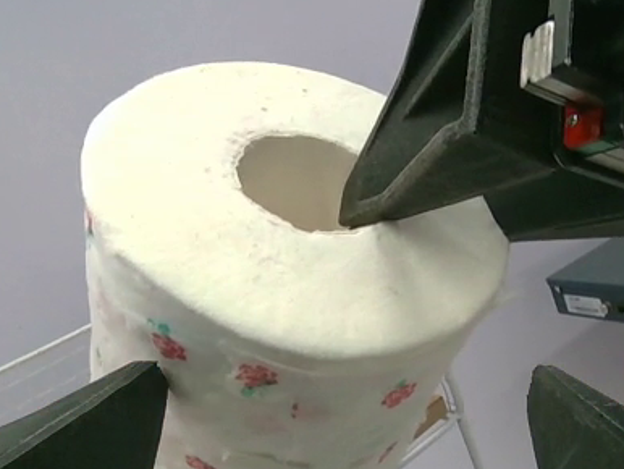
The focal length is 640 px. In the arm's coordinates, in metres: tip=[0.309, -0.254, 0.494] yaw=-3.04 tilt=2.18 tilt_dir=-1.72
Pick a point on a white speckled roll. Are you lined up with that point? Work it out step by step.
White speckled roll: pixel (304, 337)
Spot straight below the gripper: (337, 383)
Error right in the picture ≈ 0.000 m
Error up in the picture ≈ -0.014 m, after correcting for the viewing angle (in raw pixels, the point is above the landing spot)
Picture right, in the arm's axes = (cos(yaw), sin(yaw)) = (cos(-3.04), sin(-3.04)) = (-0.995, -0.101)
Picture up, in the arm's axes = (-sin(yaw), cos(yaw)) = (0.101, -0.995)
Move = error right · picture right + error up · picture up = 0.000 · (-0.995, -0.101) + (-0.014) · (0.101, -0.995) = (-0.001, 0.014) m
Target = tip + move = (0.309, -0.254) + (-0.001, 0.014) = (0.308, -0.240) m
Length of the move = √((-0.001)² + 0.014²) = 0.014 m
Lined up (within 0.02 m)? 0.014 < 0.02, so yes
